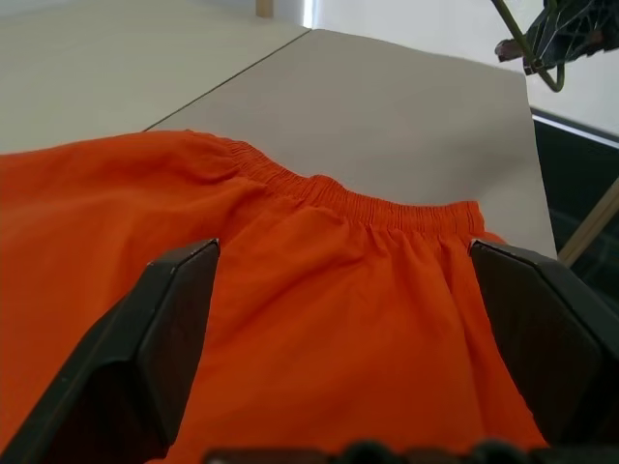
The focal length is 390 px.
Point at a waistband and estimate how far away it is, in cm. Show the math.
Position in the image: (460, 217)
Endpoints: (237, 166), (484, 230)
Size in the image = √((484 − 237)² + (230 − 166)²) = 255 px
True size ≈ 19.3 cm
Distance = focal length × true size ÷ size in the image = 390 × 19.3 ÷ 255 = 29.5 cm
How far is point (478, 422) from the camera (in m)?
0.17
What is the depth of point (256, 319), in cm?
20.8
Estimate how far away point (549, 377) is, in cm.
7.0
